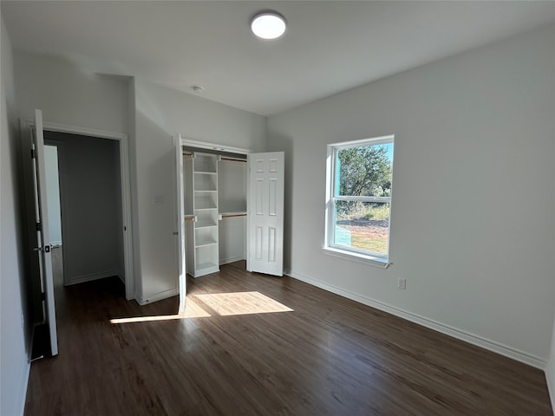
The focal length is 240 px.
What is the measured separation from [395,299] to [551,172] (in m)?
1.75

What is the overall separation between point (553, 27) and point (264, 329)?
3.46 m

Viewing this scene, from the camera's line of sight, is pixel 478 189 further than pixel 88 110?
No

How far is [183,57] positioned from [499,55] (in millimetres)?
2782

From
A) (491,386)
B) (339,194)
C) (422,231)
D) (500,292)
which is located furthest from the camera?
(339,194)

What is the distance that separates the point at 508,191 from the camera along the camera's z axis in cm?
203

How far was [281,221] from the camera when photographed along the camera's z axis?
381cm

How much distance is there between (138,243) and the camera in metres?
2.92

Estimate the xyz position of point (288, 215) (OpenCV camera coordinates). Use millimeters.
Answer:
(176, 120, 3926)

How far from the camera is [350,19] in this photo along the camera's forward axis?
1.78 metres

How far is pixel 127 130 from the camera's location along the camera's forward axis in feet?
9.57

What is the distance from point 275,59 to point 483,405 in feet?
10.4

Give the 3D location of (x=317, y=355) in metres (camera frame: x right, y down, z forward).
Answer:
(0.35, 1.27, 2.08)

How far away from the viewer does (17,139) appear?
2.20 meters

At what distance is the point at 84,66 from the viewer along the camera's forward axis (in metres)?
2.48

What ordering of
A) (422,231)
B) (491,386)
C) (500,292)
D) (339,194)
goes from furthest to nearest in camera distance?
1. (339,194)
2. (422,231)
3. (500,292)
4. (491,386)

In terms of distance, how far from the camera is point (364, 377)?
6.06ft

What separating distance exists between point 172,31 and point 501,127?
2832 millimetres

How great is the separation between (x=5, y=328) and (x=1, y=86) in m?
1.44

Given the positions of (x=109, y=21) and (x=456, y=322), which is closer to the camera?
(x=109, y=21)

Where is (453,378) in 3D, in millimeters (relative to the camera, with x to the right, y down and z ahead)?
(1333, 1294, 1836)

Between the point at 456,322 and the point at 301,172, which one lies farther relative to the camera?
the point at 301,172

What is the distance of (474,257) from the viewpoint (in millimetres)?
2217
